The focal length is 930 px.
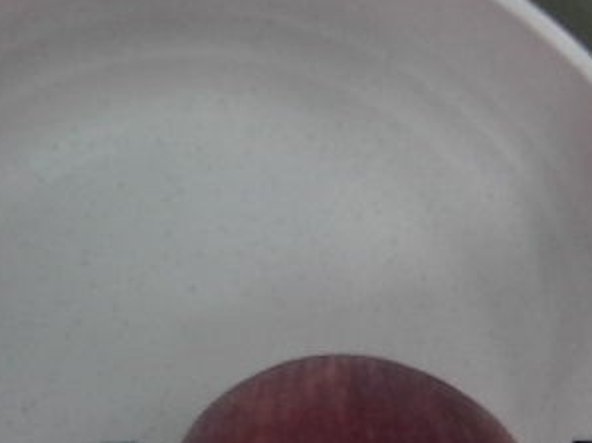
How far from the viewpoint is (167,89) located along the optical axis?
0.570ft

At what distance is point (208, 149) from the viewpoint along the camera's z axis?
6.96 inches

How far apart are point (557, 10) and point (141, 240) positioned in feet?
0.294

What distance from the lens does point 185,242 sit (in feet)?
0.594

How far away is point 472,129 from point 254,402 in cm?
6.1

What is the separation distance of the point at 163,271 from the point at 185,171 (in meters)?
0.021

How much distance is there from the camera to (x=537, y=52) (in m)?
0.148

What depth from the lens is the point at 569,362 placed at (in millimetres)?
180

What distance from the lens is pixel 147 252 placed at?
0.182 metres

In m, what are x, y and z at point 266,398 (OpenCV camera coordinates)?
(-0.005, 0.029, 0.150)

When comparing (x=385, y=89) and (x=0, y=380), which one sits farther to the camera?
(x=0, y=380)

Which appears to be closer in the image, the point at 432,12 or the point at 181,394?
the point at 432,12

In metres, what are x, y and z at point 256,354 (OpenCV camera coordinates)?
(-0.008, 0.027, 0.186)

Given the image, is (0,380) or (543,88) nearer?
(543,88)

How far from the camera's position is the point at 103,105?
175 millimetres

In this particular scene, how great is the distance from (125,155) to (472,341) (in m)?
0.077

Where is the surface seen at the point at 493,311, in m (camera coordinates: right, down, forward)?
(0.039, 0.018, 0.181)

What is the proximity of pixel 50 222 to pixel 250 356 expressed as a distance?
0.048m

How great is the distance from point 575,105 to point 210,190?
68mm

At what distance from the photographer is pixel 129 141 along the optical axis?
0.580ft

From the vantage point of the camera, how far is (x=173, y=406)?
0.189m
